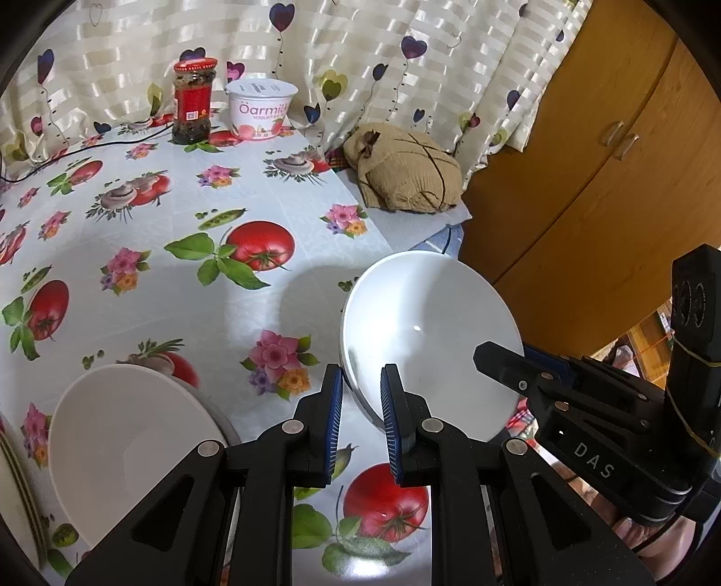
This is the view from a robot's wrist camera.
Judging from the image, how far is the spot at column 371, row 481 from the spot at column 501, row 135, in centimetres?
85.6 centimetres.
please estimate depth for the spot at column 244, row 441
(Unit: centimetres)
16.1 centimetres.
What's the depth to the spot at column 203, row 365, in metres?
0.178 metres.
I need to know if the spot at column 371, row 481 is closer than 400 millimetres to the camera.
Yes.
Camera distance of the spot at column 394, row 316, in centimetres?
17.3 centimetres.
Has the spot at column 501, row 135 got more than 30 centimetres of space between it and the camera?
Yes.
